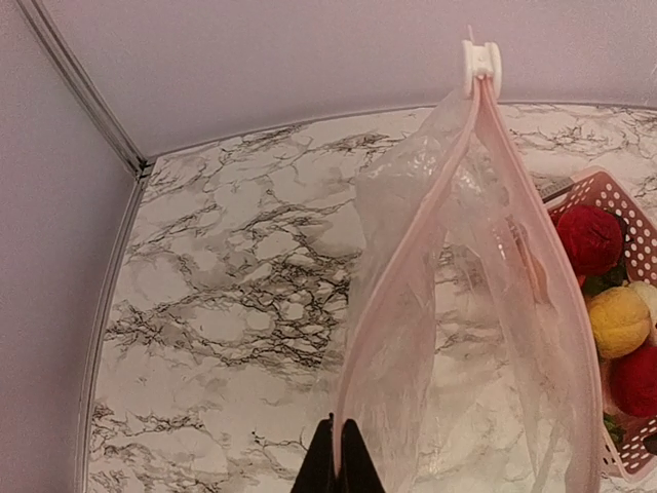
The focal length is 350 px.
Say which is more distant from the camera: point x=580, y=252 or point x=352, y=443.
point x=580, y=252

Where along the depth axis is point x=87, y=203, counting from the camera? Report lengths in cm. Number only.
49.9

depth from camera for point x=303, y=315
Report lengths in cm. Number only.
39.1

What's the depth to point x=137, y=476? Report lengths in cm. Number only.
31.2

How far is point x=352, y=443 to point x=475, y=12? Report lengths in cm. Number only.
57.5

